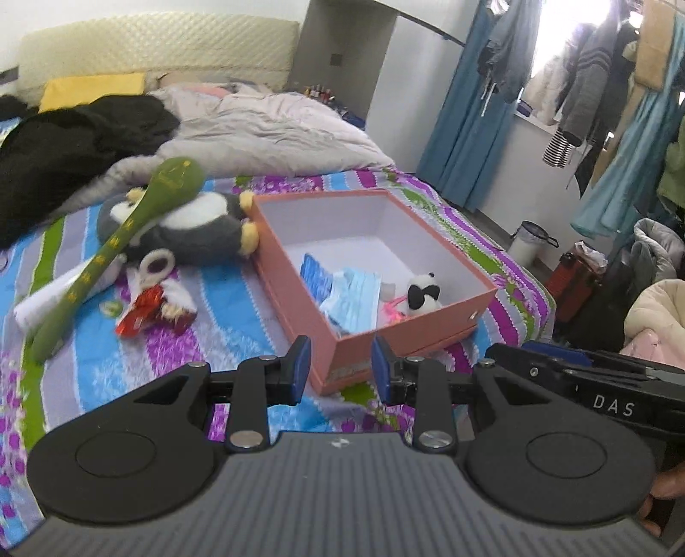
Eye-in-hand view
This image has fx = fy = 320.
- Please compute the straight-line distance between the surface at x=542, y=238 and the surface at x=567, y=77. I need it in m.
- roughly 1.133 metres
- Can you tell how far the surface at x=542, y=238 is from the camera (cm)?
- 190.4 centimetres from the camera.
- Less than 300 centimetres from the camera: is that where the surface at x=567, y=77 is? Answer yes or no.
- yes
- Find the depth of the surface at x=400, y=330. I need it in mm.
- I'd estimate 387 millimetres.
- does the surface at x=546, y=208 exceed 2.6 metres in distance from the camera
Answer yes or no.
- no
